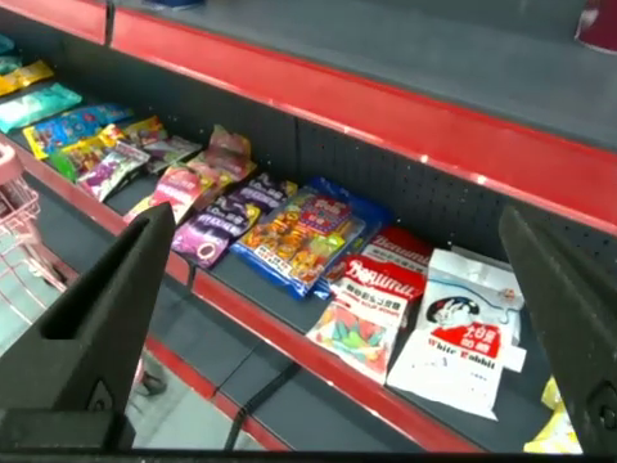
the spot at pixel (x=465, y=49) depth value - 33 centimetres
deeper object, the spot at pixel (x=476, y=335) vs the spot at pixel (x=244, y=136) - The spot at pixel (x=244, y=136)
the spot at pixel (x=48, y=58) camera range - 125 centimetres
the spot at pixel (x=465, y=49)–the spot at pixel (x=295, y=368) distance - 84 centimetres
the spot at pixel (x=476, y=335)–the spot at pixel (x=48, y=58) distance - 137 centimetres
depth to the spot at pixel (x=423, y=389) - 55 centimetres
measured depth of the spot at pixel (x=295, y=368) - 101 centimetres
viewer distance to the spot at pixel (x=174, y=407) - 107 centimetres
